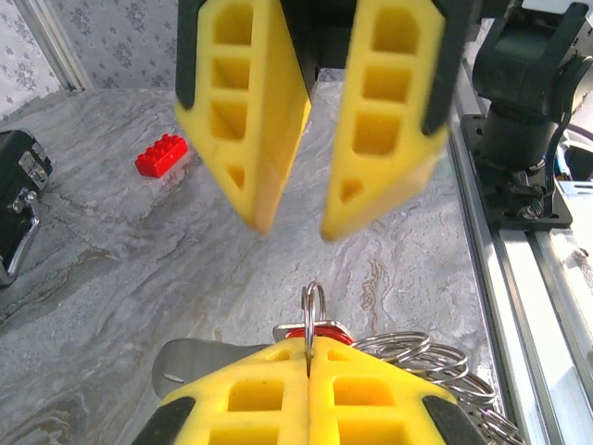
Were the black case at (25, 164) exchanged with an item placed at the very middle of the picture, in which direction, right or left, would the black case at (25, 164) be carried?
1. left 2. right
2. right
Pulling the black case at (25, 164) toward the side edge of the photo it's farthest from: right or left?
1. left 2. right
2. right
